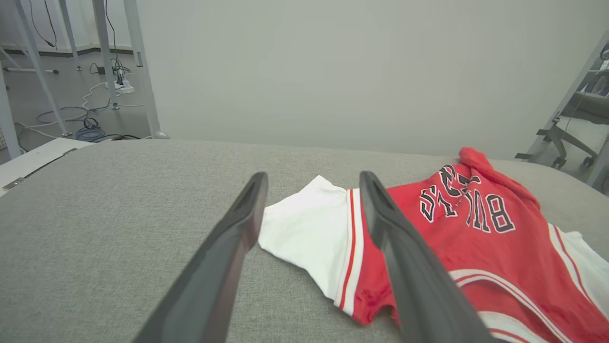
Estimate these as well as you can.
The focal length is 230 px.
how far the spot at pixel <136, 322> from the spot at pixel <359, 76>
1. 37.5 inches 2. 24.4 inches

2

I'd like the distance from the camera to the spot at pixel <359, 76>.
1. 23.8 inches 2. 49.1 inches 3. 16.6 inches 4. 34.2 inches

1

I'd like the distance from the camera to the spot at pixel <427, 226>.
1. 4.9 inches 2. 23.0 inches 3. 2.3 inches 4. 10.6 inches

4

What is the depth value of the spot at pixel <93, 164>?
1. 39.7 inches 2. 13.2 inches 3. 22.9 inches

2

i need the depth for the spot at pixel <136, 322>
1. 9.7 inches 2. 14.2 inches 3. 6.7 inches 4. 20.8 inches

3

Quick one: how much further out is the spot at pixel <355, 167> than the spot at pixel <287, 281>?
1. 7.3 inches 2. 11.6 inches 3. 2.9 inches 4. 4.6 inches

1

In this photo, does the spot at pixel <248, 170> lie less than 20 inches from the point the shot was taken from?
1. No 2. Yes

2

